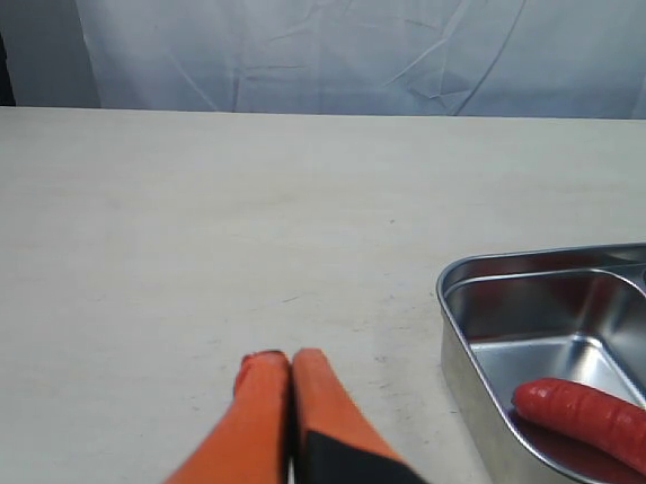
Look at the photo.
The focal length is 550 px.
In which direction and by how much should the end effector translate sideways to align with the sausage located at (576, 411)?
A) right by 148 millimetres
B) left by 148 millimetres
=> A
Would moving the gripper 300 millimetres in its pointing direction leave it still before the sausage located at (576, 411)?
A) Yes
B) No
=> B
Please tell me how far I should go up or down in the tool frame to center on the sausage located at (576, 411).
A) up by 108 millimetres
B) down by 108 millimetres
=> B
